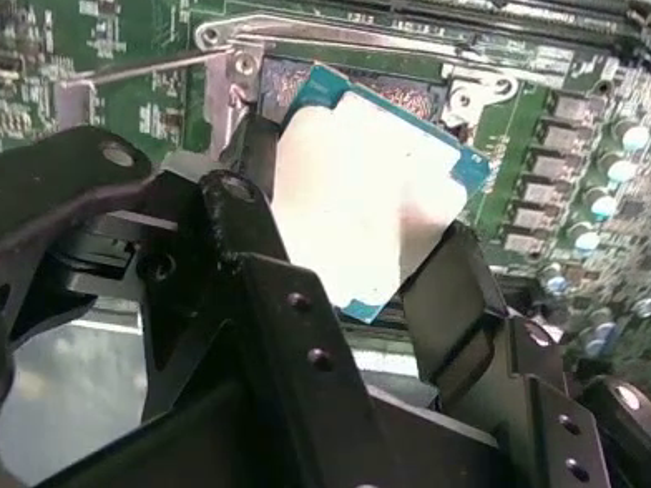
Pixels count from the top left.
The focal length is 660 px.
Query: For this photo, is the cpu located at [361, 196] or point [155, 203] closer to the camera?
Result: point [155, 203]
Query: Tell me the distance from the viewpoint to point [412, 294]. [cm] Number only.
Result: 15.4
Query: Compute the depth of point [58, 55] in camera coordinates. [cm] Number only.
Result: 21.0
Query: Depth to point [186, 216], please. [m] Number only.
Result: 0.110
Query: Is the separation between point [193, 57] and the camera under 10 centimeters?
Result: No
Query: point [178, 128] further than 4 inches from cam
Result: Yes
